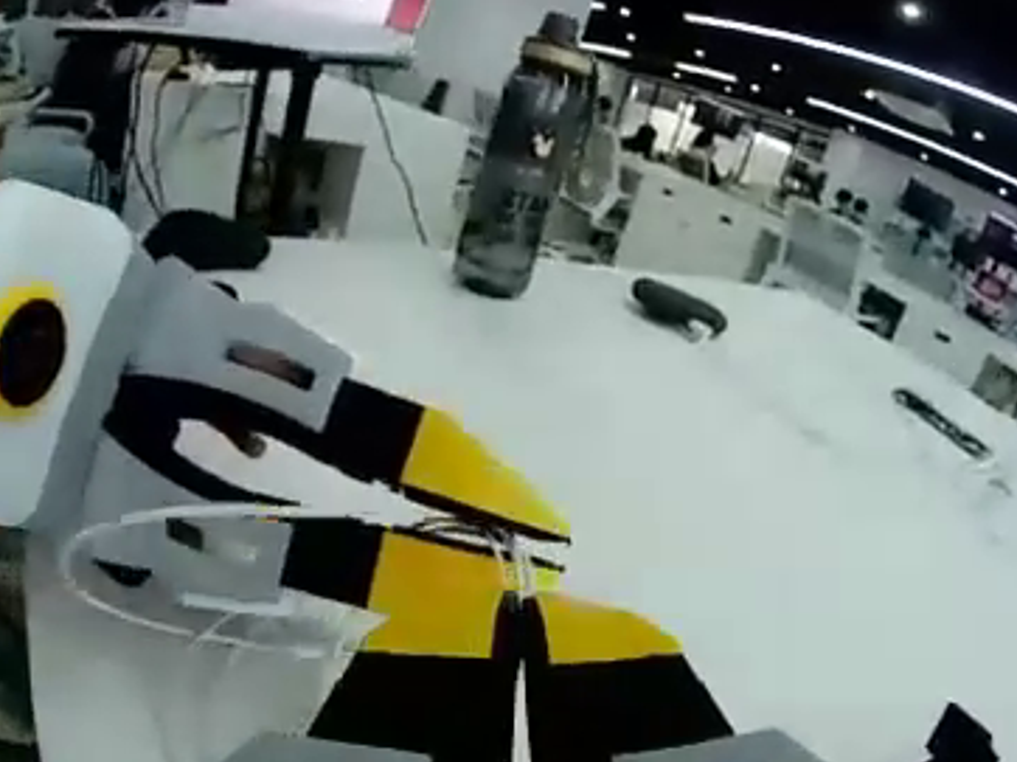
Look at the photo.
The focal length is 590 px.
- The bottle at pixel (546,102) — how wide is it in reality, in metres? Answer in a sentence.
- Measured across, the bottle at pixel (546,102) comes to 0.067 m.
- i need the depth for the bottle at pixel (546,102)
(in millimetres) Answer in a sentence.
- Seen from the camera, the bottle at pixel (546,102) lies at a depth of 455 mm.
